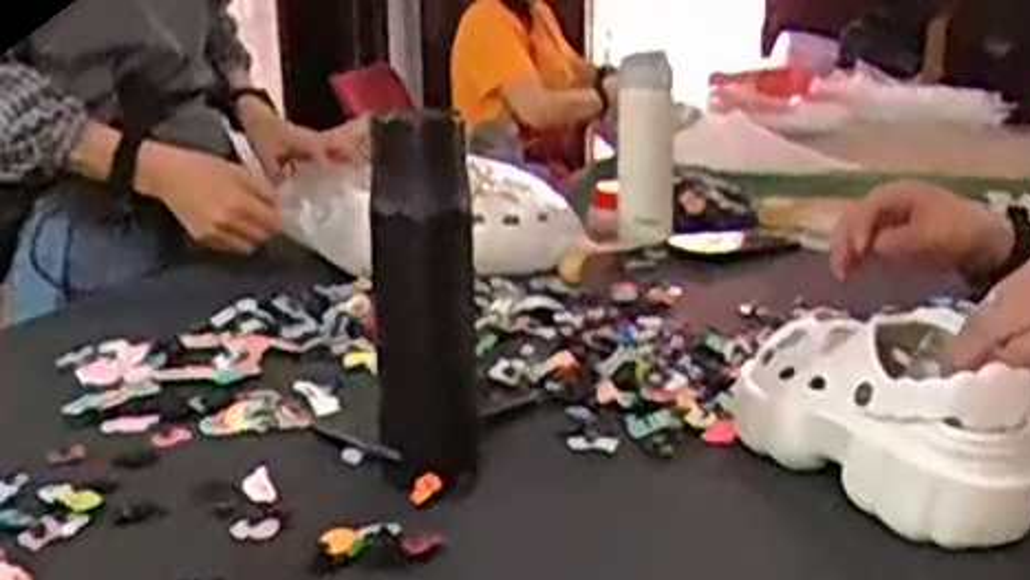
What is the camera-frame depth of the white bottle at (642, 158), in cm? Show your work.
Edge pixels: (646, 51), (646, 243)
True span across the line of sight ≈ 23.8 cm
Span in the image = 243 − 51 = 192 px
Focal length ≈ 1260 px
Distance = focal length × true span / span in the image = 1260 × 23.8 / 192 = 156.2 cm
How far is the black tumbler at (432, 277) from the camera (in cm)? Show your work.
Edge pixels: (434, 110), (446, 490)
True span across the line of sight ≈ 24.6 cm
Span in the image = √((446 − 434)² + (490 − 110)²) = 380 px
Distance = focal length × true span / span in the image = 1260 × 24.6 / 380 = 81.6 cm
